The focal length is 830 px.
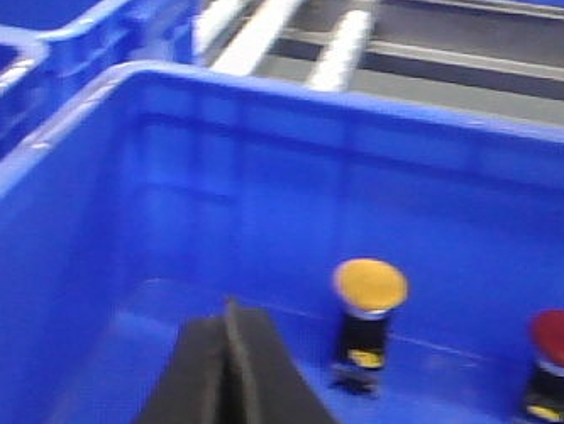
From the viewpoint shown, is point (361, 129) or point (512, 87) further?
point (512, 87)

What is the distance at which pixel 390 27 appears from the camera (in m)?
1.142

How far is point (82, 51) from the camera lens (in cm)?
54.8

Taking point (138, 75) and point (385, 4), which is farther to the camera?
point (385, 4)

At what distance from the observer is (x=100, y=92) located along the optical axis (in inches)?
18.12

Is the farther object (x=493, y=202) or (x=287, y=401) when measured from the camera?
(x=493, y=202)

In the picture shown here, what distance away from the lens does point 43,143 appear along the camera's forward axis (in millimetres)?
408

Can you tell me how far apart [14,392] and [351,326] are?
18.4 centimetres

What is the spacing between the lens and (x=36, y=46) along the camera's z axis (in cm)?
50.4

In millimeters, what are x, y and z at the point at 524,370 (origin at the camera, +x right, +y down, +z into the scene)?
(146, 95, 533)

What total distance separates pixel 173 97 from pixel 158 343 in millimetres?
153

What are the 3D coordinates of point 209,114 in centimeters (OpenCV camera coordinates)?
(-4.3, -5.8, 49.4)

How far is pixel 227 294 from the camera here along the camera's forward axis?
0.558 meters

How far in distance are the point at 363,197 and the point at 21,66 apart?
0.217 meters

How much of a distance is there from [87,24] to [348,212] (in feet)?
0.709

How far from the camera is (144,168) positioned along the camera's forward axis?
20.53 inches

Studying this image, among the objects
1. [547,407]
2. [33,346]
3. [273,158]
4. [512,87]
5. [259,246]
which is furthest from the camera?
[512,87]

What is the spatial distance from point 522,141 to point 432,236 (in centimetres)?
7.8

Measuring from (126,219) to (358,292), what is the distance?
15.5cm

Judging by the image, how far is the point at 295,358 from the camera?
52.4 cm

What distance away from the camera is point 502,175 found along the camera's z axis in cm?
47.0

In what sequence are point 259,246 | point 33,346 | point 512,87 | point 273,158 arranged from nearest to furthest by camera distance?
1. point 33,346
2. point 273,158
3. point 259,246
4. point 512,87

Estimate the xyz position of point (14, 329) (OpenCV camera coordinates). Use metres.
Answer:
(-0.130, 0.057, 0.403)
